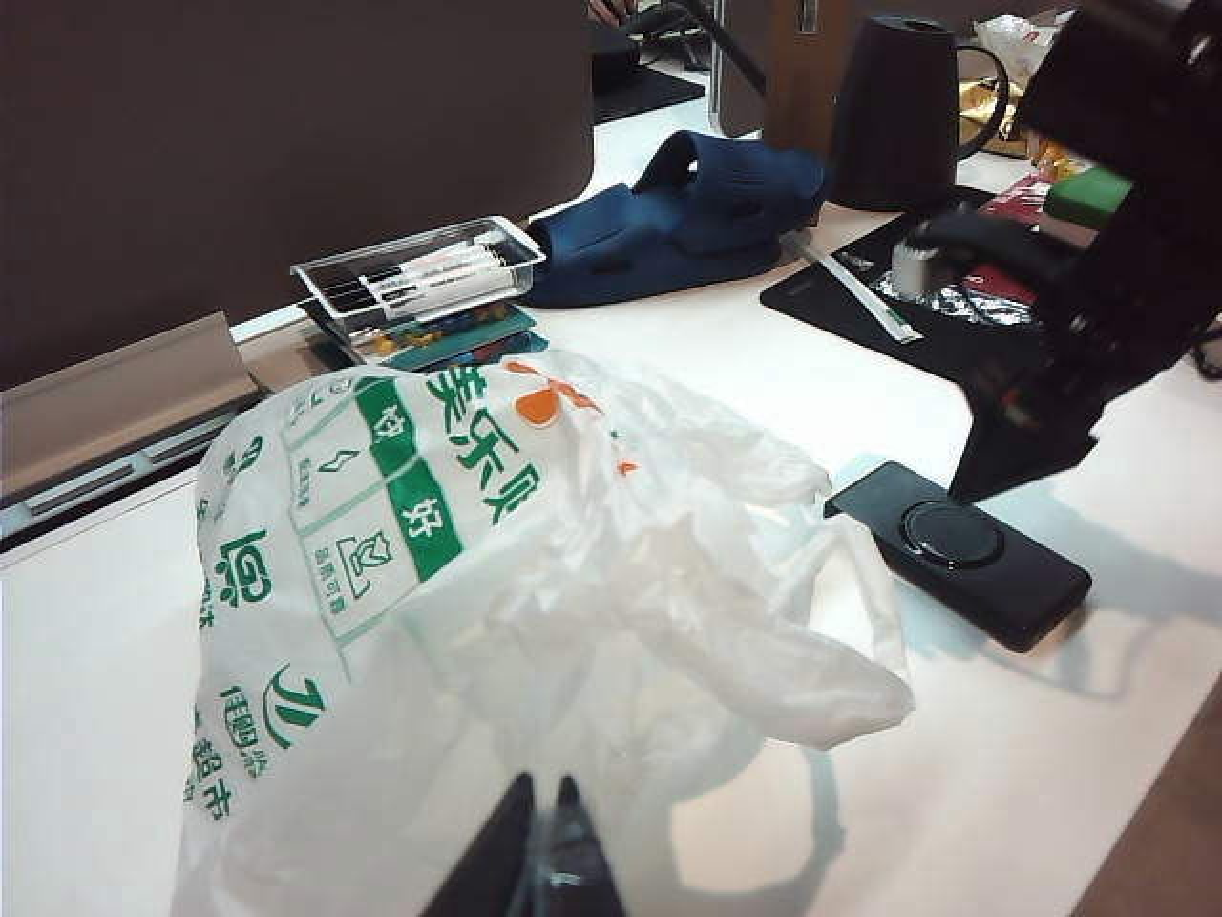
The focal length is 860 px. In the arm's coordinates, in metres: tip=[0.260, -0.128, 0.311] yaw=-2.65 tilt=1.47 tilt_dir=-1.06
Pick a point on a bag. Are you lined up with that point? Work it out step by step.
Bag: at (541, 564)
Spot straight below the gripper: below the picture
Offset right in the picture ≈ -0.029 m
Offset up in the picture ≈ 0.146 m
Picture right, in the arm's axes = (cos(yaw), sin(yaw)) = (cos(-2.65), sin(-2.65)) = (-0.882, -0.472)
Picture up, in the arm's axes = (-sin(yaw), cos(yaw)) = (0.472, -0.882)
Move = offset right × picture right + offset up × picture up = -0.029 × (-0.882, -0.472) + 0.146 × (0.472, -0.882) = (0.094, -0.115) m
New position = tip + move = (0.260, -0.128) + (0.094, -0.115) = (0.354, -0.243) m
Length of the move = √(0.094² + (-0.115)²) = 0.149 m
Lined up (within 0.02 m)? 0.149 ≥ 0.02, so no
